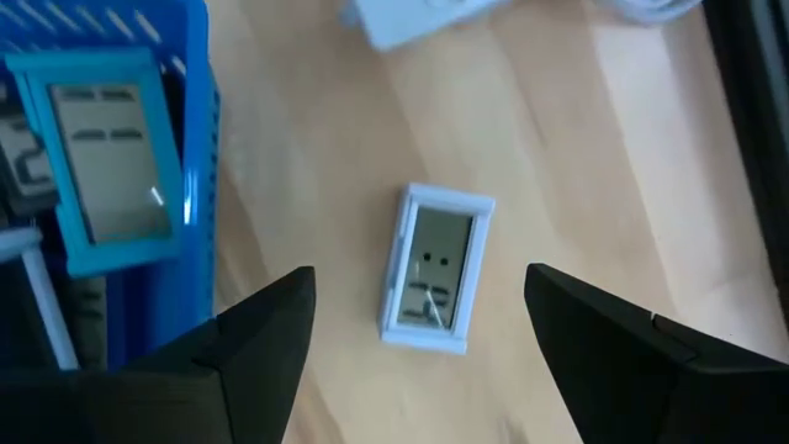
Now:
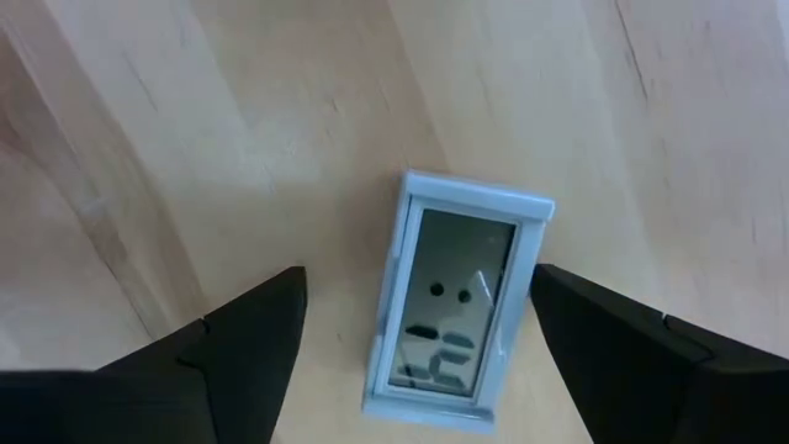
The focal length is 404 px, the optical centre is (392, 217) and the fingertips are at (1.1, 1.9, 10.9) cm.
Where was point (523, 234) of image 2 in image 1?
[477, 222]
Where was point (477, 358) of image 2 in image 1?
[453, 304]
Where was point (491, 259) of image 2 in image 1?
[458, 238]
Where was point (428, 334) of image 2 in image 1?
[421, 287]
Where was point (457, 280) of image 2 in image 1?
[439, 251]
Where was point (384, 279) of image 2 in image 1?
[392, 252]
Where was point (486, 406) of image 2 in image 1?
[459, 336]
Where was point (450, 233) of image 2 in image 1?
[434, 222]
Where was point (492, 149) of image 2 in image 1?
[457, 173]
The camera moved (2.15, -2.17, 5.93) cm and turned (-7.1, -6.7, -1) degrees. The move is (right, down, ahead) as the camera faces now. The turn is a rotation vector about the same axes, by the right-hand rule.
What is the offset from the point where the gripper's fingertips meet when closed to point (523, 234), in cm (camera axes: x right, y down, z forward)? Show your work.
Same point in image 1: (477, 222)
Lens distortion: small
Corrected for the turn = (477, 222) rotated by (7.1, 6.7, 1) degrees = (529, 173)
Parallax in y = 173 − 234 = -61 px
Pixels from centre = 173 − 217 = -44 px
Depth = (focal length × move down − pixels from centre × move ahead) / parallax = (404 × (-2.17) − (-44) × 5.93) / (-61) = (-876.68 − (-260.92)) / (-61) = -615.76 / (-61) = 10.1 cm
Right of the camera = (x − centre x) × depth / focal length = (523 − 392) × 10.1 / 404 = 3.3 cm
Down from the camera = (y − centre y) × depth / focal length = (234 − 217) × 10.1 / 404 = 0.4 cm
Offset = (right, down, depth) − fingertips = (3.3, 0.4, 10.1) − (1.1, 1.9, 10.9) = (2.2, -1.5, -0.8) cm
If I closed now, would that point be between the fingertips? maybe
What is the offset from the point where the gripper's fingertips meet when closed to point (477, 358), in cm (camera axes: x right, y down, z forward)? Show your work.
Same point in image 1: (453, 304)
Lens distortion: small
Corrected for the turn = (453, 304) rotated by (7.1, 6.7, 1) degrees = (500, 256)
Parallax in y = 256 − 358 = -102 px
Pixels from centre = 256 − 217 = 39 px
Depth = (focal length × move down − pixels from centre × move ahead) / parallax = (404 × (-2.17) − 39 × 5.93) / (-102) = (-876.68 − 231.27) / (-102) = -1107.95 / (-102) = 10.9 cm
Right of the camera = (x − centre x) × depth / focal length = (477 − 392) × 10.9 / 404 = 2.3 cm
Down from the camera = (y − centre y) × depth / focal length = (358 − 217) × 10.9 / 404 = 3.8 cm
Offset = (right, down, depth) − fingertips = (2.3, 3.8, 10.9) − (1.1, 1.9, 10.9) = (1.2, 1.9, 0.0) cm
If I closed now, would that point be between the fingertips? no
